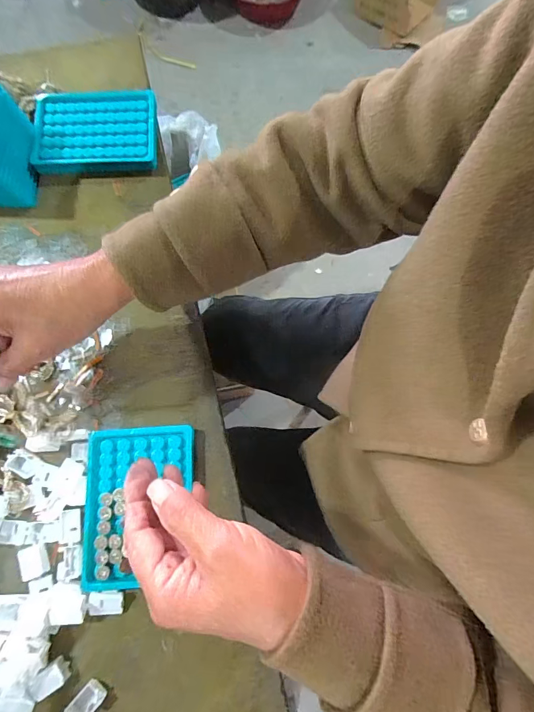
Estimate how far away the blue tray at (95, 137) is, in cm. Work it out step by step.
Opposite edges: (35, 136), (157, 131)
Real size ≈ 14.1 cm
Size in pixels = √((157 - 35)² + (136 - 131)²) = 122 px
Focal length ≈ 380 px
Distance = focal length · real size / size in pixels = 380 · 14.1 / 122 = 43.9 cm
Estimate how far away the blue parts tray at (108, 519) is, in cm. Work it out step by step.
Opposite edges: (142, 427), (133, 590)
Real size ≈ 14.4 cm
Size in pixels = √((142 - 133)² + (590 - 427)²) = 163 px
Distance = focal length · real size / size in pixels = 380 · 14.4 / 163 = 33.6 cm
